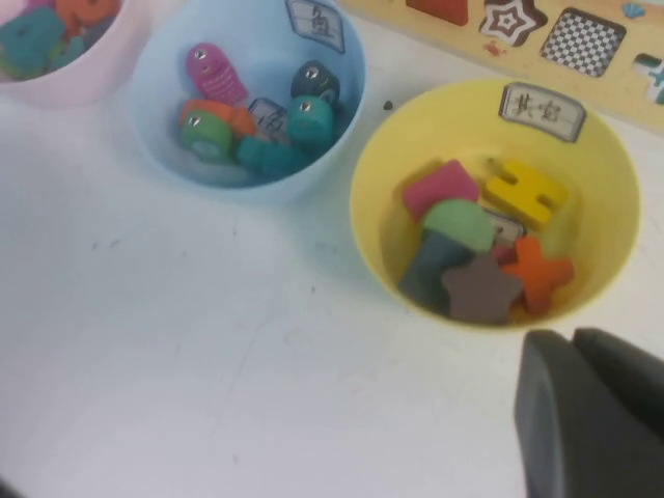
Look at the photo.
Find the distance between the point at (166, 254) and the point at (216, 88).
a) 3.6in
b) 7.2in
a)

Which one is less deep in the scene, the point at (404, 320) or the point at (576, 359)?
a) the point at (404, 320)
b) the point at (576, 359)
b)

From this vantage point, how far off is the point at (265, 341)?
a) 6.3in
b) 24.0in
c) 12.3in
c)

